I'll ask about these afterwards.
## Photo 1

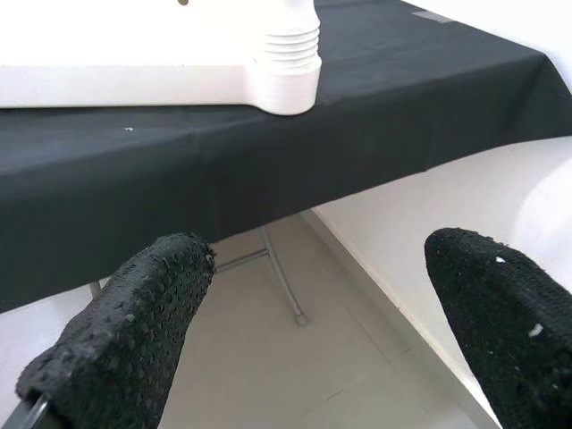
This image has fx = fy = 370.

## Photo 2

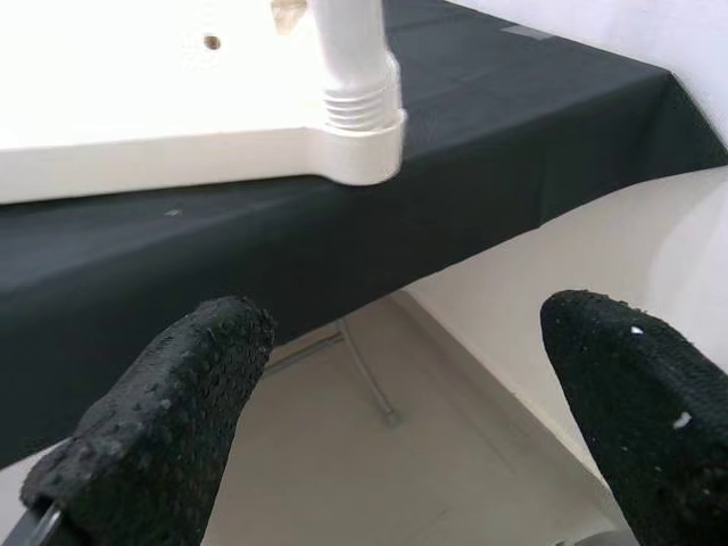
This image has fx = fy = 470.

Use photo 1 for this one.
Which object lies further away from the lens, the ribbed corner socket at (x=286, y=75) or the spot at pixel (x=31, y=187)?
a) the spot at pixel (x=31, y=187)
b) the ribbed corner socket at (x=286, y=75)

b

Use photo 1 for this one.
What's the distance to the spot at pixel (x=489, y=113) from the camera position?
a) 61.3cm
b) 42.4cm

b

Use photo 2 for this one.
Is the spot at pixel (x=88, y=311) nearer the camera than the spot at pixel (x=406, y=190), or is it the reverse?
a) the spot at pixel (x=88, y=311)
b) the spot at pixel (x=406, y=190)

a

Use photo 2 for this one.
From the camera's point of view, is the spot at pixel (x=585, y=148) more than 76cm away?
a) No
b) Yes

a

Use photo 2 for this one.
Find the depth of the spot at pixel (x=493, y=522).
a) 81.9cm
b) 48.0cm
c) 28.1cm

a

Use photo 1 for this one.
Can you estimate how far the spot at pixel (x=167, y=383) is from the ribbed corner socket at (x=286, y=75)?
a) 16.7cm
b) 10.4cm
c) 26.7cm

c

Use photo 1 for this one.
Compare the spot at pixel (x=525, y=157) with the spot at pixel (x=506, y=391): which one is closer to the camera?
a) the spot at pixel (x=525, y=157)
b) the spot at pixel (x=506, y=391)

b

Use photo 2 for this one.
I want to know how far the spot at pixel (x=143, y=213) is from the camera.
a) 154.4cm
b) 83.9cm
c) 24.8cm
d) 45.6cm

c

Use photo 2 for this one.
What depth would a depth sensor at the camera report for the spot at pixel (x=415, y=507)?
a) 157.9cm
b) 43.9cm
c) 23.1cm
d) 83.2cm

d

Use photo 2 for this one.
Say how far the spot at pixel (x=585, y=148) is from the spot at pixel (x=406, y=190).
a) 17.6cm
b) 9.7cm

a

